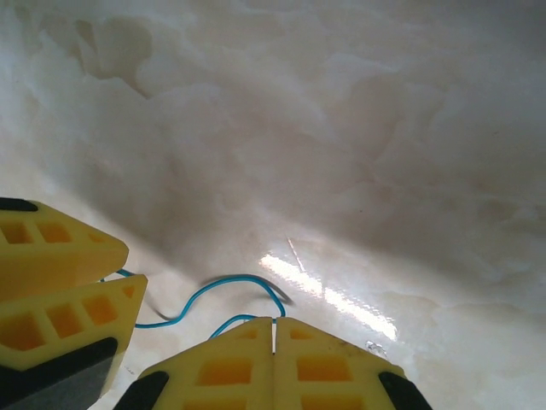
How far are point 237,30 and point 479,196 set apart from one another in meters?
0.097

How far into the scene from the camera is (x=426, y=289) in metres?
0.115

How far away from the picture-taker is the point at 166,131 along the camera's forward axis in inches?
5.37

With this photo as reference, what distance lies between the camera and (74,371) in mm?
85

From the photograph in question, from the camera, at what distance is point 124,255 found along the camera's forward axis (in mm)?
138

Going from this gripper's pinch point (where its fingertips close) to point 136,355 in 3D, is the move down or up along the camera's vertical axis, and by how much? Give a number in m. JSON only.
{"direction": "down", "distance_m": 0.042}

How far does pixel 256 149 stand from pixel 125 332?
0.076m

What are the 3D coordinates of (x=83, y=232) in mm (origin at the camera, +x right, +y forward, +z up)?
(-71, 124, -9)

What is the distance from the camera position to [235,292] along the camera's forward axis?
0.143 meters

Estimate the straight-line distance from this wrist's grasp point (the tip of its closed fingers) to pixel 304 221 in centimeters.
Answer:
4.5

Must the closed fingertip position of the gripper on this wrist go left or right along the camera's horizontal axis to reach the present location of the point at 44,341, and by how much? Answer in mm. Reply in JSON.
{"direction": "left", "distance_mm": 61}

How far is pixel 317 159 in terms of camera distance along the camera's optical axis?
0.386ft

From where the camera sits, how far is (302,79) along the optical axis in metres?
0.113

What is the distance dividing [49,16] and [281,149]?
0.392ft

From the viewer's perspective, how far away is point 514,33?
0.298ft

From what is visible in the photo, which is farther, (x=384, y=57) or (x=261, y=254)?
(x=261, y=254)

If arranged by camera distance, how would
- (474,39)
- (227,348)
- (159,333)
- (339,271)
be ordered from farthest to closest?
1. (159,333)
2. (339,271)
3. (474,39)
4. (227,348)

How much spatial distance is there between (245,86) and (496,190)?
0.089 meters

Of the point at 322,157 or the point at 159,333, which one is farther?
the point at 159,333

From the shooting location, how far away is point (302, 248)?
128mm

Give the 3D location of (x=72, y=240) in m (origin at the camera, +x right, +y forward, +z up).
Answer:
(-0.071, 0.119, -0.011)

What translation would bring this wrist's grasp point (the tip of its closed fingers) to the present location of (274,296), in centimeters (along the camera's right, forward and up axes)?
(0.0, 4.3, 0.0)

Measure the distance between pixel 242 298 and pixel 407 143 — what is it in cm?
8.9

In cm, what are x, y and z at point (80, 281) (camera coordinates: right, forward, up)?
(-7.4, 12.8, -2.8)

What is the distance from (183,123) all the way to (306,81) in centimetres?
5.2

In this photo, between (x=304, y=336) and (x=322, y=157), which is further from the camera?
(x=322, y=157)

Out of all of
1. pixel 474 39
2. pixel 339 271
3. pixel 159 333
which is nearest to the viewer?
pixel 474 39
